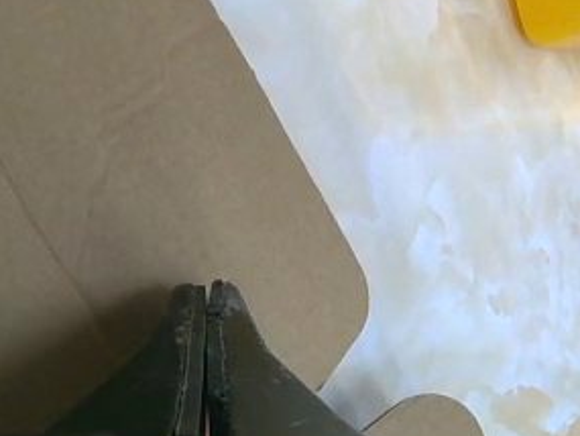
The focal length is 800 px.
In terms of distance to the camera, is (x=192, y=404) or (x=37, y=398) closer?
(x=192, y=404)

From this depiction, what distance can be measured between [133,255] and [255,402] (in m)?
0.064

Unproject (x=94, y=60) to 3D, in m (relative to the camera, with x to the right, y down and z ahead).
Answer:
(-0.038, -0.030, 0.149)

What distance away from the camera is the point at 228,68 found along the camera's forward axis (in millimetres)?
172

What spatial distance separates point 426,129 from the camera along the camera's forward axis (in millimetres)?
223

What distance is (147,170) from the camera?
0.501ft

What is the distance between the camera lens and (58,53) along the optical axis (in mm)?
144

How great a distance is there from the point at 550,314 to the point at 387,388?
7.8 cm

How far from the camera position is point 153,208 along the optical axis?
152mm

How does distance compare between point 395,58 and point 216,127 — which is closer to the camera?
point 216,127

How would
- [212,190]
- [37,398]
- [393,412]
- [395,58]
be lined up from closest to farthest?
[37,398] < [212,190] < [393,412] < [395,58]

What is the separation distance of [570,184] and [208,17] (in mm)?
152

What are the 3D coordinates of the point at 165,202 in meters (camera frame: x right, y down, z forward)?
(-0.025, -0.003, 0.154)

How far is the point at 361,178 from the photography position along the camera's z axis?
0.200 metres

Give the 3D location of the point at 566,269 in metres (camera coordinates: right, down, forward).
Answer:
(0.085, 0.016, 0.258)

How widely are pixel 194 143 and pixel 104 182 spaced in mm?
23

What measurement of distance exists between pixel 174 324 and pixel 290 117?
0.265 ft

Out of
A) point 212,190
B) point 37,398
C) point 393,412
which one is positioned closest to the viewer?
point 37,398

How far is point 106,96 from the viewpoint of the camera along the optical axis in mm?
149

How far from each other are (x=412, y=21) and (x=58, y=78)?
11.9 cm

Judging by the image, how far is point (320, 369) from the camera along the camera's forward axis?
17.5 cm

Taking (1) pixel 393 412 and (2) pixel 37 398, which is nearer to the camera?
(2) pixel 37 398

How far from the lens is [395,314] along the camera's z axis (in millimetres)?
199
